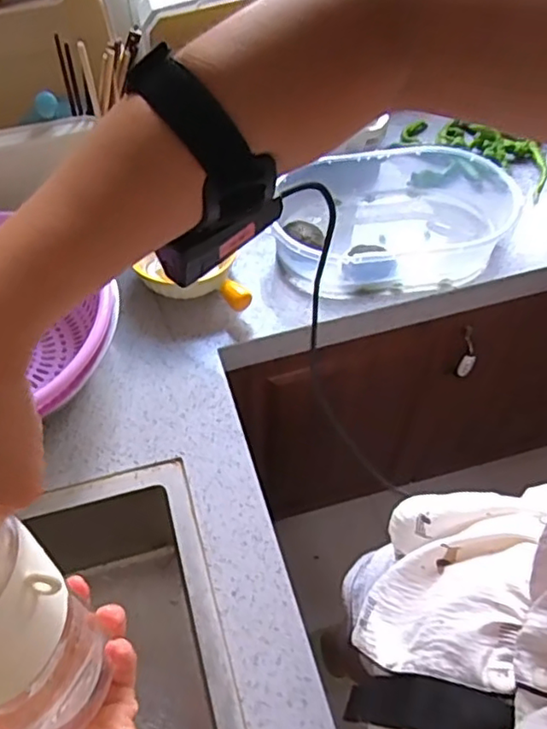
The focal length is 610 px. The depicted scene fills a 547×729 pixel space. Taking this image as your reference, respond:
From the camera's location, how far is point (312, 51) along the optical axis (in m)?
0.253

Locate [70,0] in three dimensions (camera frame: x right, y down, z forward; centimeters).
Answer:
(-25.6, -45.6, 73.1)

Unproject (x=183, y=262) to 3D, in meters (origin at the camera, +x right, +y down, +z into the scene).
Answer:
(-0.047, -0.052, 0.307)

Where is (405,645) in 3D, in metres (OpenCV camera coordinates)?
(0.089, 0.194, 0.437)

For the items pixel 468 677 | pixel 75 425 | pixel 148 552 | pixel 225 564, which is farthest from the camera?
pixel 148 552

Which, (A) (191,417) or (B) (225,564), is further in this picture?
(A) (191,417)

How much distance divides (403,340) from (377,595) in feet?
1.568

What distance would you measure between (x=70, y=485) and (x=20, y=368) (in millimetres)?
451

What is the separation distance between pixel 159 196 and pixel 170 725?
0.640 meters

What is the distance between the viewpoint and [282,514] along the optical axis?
1261mm

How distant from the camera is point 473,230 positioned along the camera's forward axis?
35.67 inches

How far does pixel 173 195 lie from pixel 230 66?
0.182ft

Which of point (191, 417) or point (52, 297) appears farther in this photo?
point (191, 417)

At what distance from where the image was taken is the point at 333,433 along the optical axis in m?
1.078

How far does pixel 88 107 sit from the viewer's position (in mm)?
770

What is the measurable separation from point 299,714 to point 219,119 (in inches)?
19.77

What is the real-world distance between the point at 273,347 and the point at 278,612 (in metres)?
0.326

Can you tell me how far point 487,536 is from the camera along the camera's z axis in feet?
1.439

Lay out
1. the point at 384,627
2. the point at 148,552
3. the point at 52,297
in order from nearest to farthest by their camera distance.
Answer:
the point at 52,297, the point at 384,627, the point at 148,552

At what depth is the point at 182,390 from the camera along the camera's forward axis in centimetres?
72.5

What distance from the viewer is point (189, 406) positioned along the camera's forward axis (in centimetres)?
71.2

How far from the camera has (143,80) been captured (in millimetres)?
243
